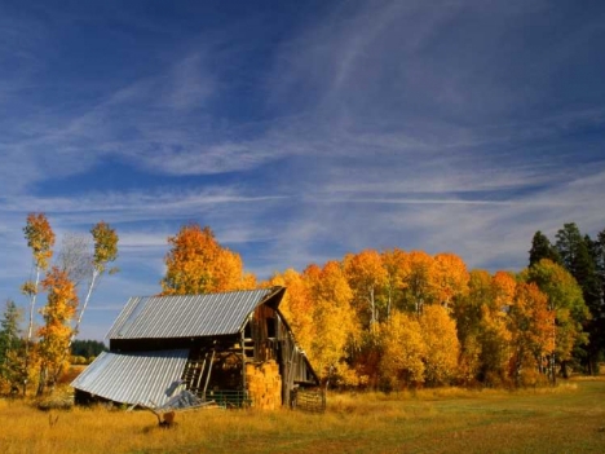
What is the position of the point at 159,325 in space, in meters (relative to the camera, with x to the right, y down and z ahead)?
(-8.69, 5.97, 35.80)

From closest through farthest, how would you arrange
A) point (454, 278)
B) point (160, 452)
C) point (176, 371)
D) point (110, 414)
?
1. point (160, 452)
2. point (110, 414)
3. point (176, 371)
4. point (454, 278)

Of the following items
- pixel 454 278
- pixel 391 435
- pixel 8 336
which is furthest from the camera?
pixel 454 278

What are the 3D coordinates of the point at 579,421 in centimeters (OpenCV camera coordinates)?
(1200, 844, 2700)

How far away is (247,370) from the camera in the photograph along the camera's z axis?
107ft

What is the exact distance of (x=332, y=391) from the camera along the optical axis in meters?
53.0

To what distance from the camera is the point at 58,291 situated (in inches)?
1527

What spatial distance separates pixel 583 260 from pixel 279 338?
1907 inches

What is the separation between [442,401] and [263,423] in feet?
81.4

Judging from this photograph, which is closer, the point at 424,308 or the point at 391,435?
the point at 391,435

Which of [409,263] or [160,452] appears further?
[409,263]

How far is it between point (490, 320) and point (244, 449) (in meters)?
43.0

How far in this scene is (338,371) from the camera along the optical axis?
172ft

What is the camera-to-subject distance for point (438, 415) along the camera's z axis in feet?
99.2

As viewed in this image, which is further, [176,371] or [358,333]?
[358,333]

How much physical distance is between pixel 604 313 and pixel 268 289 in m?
50.3

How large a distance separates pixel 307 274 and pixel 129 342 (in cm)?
3105

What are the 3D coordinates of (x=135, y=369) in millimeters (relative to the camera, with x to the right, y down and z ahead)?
(-9669, 8210, 33906)

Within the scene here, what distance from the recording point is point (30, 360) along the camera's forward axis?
127 feet

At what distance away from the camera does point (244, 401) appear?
31.8 metres

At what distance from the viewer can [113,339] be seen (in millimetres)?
36474

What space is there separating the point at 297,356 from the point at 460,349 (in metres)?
25.3

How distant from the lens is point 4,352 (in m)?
48.8
